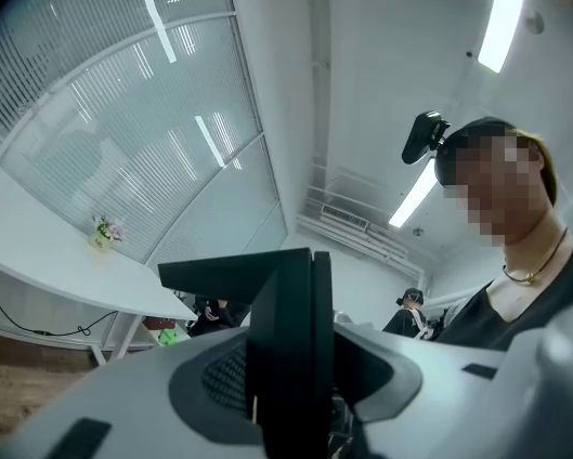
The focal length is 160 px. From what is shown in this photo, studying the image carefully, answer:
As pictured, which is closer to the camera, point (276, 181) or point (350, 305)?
point (276, 181)

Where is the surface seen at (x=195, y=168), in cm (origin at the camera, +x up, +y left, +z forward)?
(46.7, 68.0, 111.5)

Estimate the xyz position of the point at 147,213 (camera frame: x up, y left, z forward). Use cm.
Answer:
(12.0, 92.1, 90.8)

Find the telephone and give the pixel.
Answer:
[289, 365]

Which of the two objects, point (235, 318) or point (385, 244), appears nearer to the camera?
point (235, 318)

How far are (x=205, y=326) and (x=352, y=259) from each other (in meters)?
2.937

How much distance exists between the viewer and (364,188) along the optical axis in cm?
275.5

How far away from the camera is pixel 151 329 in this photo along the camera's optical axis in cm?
85.5

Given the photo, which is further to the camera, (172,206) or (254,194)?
(254,194)

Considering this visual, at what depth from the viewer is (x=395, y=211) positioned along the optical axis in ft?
6.540

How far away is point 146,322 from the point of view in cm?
85.7

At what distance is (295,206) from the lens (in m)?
3.111

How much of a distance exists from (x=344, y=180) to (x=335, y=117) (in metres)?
1.146

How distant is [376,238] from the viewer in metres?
2.920

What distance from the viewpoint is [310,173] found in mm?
3135

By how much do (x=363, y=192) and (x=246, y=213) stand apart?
2.174m

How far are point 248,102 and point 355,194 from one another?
2435 millimetres

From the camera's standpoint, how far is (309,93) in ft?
6.188
